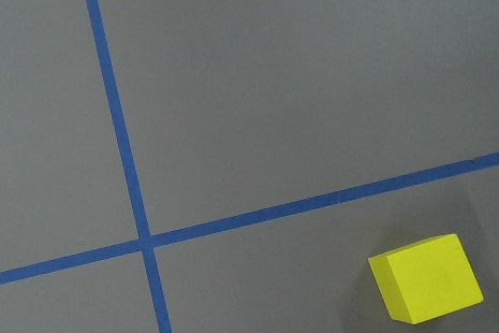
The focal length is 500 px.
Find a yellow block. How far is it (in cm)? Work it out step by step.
Pixel: (426, 277)
Edges: (381, 295), (471, 264)
Size in pixels = sqrt((471 - 381)^2 + (295 - 264)^2) = 95 px
True size ≈ 6.7 cm
Depth = focal length * true size / size in pixels = 500 * 6.7 / 95 = 35.3 cm
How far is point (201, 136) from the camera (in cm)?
41.6
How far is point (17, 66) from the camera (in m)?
0.438
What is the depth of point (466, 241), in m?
0.389
